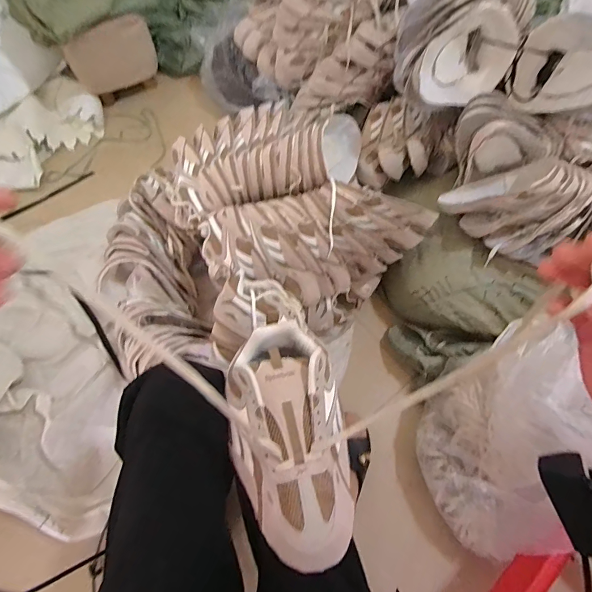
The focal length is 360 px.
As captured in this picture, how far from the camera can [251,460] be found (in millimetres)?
394

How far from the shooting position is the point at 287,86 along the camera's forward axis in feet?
3.497

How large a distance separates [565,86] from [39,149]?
1415 mm

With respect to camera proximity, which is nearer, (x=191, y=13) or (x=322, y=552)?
(x=322, y=552)

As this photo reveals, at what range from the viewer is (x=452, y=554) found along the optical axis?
27.21 inches

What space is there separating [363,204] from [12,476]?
2.792 ft

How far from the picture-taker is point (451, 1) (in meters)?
0.835

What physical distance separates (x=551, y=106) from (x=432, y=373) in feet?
2.076

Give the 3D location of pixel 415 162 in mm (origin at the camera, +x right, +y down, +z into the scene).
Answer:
(296, -331, 900)

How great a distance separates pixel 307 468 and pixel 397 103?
92.1 cm

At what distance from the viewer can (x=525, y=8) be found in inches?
36.66

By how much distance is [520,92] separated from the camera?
0.836m

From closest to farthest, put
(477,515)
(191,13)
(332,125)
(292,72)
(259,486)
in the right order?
(259,486)
(477,515)
(332,125)
(292,72)
(191,13)

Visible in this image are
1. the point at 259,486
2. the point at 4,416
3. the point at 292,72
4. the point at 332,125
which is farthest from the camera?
the point at 292,72

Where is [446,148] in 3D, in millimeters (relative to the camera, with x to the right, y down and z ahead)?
(383, -374, 923)

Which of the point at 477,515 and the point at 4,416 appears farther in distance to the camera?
the point at 4,416

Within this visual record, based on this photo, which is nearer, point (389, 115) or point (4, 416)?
point (4, 416)

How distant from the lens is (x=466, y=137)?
0.761m

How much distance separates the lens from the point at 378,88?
39.69 inches

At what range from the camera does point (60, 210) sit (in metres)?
1.079

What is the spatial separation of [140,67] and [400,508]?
58.82 inches

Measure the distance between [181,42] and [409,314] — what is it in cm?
124.1

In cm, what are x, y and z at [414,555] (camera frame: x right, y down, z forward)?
(22.6, 49.5, 69.3)
